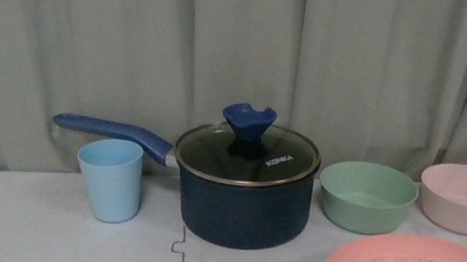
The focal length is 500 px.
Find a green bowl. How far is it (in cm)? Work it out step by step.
Location: (350, 207)
Endpoints: (323, 198), (415, 198)
Size in the image = 415 − 323 = 92 px
Real size ≈ 11.4 cm
Distance = focal length × real size / size in the image = 500 × 11.4 / 92 = 62.0 cm
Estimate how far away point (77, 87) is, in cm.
61.9
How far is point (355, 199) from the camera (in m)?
0.663
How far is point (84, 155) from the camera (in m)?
0.590
